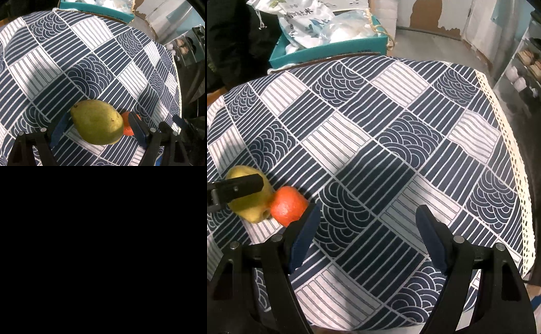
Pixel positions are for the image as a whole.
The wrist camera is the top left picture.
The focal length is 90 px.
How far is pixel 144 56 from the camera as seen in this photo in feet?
0.77

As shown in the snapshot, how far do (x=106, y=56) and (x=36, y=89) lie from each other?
0.15 m

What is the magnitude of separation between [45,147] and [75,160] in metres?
0.10

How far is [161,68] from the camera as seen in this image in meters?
0.27

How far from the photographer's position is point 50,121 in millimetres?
107

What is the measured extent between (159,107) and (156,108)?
1.8cm

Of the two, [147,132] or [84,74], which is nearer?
[147,132]

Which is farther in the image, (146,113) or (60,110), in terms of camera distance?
(146,113)

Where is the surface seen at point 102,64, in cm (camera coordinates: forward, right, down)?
(17.3, 0.0, -3.7)

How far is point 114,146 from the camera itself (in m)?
0.14

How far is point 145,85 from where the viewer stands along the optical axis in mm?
211

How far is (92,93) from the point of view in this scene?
6.00 inches

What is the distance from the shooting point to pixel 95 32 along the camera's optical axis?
17.3cm

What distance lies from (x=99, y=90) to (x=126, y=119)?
7.1 cm

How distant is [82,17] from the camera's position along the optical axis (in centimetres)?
15.7

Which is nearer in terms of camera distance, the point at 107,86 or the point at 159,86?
the point at 107,86

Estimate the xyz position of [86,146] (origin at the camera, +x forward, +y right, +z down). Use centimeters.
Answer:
(11.9, -2.6, 10.9)

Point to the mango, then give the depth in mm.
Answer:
(97, 121), 86 mm
